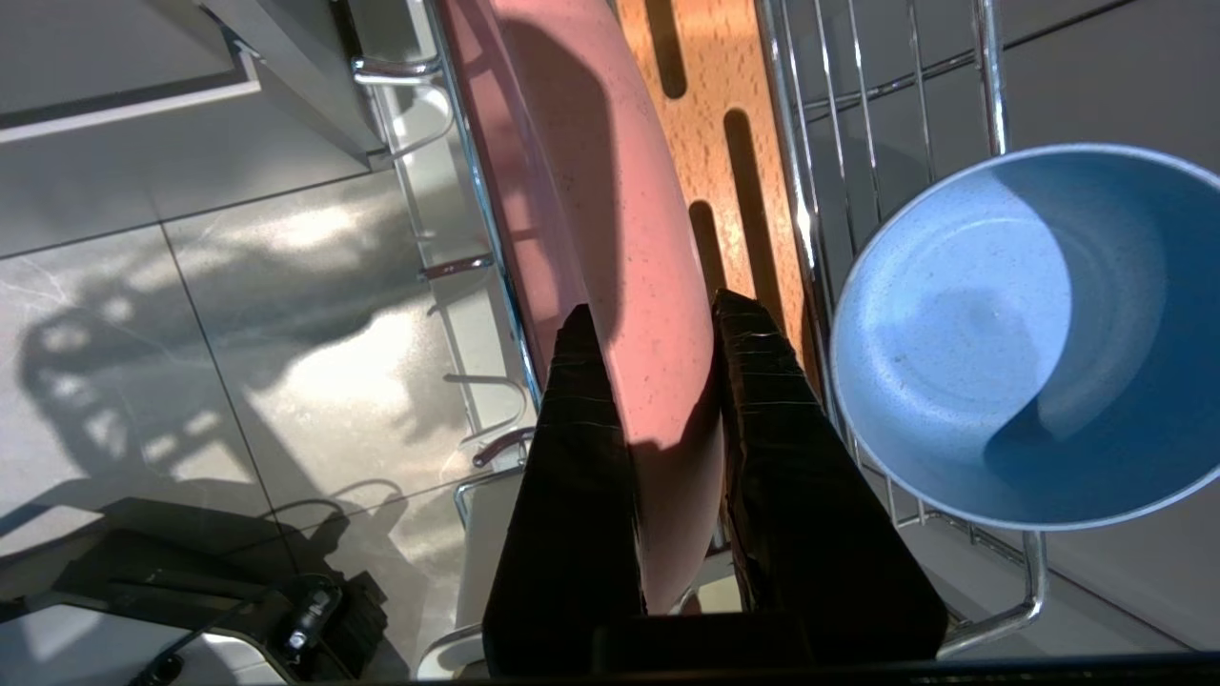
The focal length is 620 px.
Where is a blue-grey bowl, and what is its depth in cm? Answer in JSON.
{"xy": [1001, 334], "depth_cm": 22.6}
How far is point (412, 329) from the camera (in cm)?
68.2
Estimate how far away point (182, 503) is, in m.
0.75
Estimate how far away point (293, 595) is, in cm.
57.1
